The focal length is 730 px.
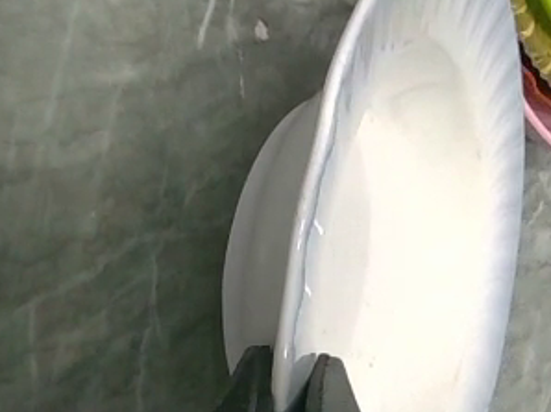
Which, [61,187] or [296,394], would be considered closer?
[296,394]

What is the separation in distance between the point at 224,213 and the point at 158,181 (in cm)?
2.3

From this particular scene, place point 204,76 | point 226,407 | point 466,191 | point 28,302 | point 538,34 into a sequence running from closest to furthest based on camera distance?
point 226,407 < point 28,302 < point 204,76 < point 466,191 < point 538,34

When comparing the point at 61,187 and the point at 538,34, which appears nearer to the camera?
the point at 61,187

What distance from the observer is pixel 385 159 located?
21.8 centimetres

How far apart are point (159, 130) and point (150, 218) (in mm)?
23

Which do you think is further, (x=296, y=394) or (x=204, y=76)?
(x=204, y=76)

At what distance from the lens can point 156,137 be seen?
19.0cm

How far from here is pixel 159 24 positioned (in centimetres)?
19.1

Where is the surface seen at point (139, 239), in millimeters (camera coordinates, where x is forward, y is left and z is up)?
(187, 34, -9)

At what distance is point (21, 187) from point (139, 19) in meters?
0.052

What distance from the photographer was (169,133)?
0.193 meters

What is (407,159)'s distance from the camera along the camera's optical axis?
0.224 meters

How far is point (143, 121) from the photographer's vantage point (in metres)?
0.188

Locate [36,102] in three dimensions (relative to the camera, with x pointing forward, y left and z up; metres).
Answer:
(0.170, 0.053, 0.023)

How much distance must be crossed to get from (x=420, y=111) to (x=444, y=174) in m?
0.027

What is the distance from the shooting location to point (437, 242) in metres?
0.240

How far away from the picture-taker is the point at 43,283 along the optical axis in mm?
169

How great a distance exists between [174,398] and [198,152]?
0.218 feet

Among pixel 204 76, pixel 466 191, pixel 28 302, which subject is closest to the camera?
pixel 28 302

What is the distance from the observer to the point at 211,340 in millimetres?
202

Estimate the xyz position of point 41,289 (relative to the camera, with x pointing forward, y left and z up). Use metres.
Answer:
(0.169, 0.054, -0.019)
